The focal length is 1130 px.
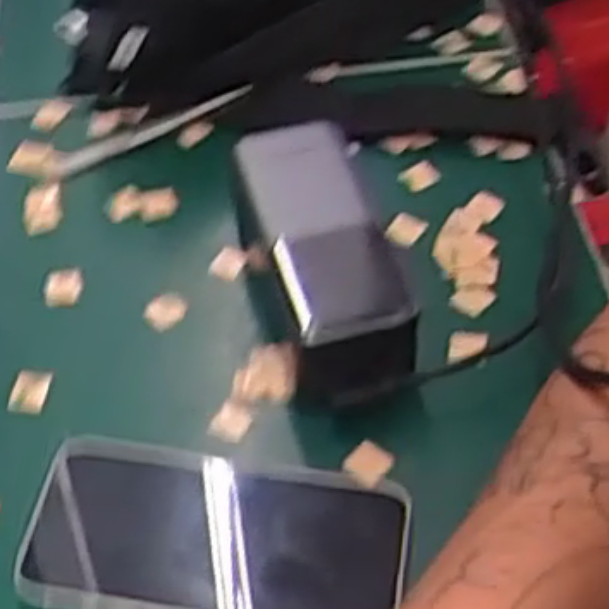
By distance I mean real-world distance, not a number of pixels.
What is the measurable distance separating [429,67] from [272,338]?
0.698ft

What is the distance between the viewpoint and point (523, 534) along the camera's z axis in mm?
344

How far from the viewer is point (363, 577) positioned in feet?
1.379

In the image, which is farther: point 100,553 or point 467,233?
point 467,233

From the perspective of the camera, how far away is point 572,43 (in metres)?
1.274

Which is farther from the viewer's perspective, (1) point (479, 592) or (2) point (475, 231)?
(2) point (475, 231)

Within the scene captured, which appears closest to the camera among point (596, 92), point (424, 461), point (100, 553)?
point (100, 553)

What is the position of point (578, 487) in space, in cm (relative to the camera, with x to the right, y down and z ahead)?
(8.7, 5.8, 36.1)

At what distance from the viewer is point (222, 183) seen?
22.70 inches

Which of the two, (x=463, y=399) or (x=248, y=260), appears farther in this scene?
(x=248, y=260)

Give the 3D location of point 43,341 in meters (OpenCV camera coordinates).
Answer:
(-0.119, 0.017, 0.511)

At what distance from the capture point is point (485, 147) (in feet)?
1.951

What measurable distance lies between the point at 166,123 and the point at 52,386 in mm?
176

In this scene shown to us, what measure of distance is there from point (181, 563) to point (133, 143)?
10.25 inches

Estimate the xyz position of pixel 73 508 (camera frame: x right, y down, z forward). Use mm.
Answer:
(-91, 80, 436)

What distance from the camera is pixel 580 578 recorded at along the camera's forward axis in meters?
0.340

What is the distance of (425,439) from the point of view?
1.537ft

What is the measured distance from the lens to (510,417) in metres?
0.472

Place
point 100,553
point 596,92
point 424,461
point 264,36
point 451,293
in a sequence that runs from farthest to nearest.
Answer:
1. point 596,92
2. point 264,36
3. point 451,293
4. point 424,461
5. point 100,553

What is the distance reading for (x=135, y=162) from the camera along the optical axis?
1.957 feet

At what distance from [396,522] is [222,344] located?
123 mm

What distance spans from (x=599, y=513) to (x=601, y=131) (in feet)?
4.683

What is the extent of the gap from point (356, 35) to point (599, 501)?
35.3 centimetres
